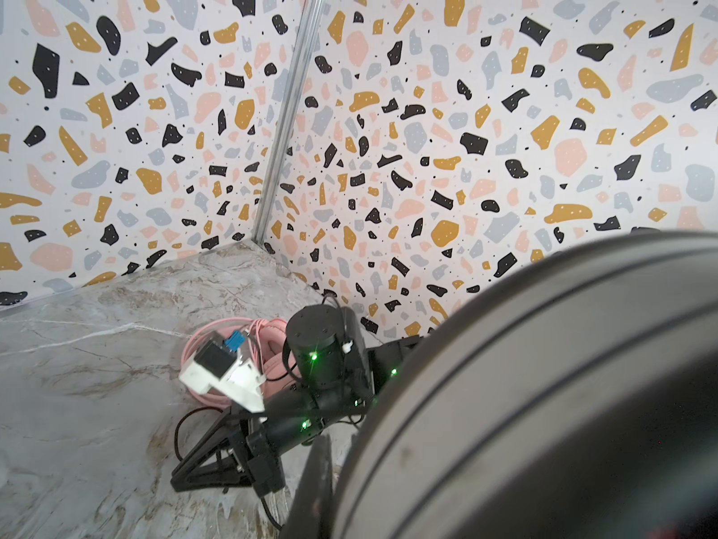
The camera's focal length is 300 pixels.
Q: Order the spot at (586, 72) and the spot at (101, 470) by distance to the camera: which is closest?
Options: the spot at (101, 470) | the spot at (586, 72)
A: the spot at (101, 470)
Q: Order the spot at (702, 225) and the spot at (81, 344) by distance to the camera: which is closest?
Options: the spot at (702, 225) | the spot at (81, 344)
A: the spot at (81, 344)
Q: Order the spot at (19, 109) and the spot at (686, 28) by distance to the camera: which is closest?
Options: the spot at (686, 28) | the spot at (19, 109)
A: the spot at (19, 109)
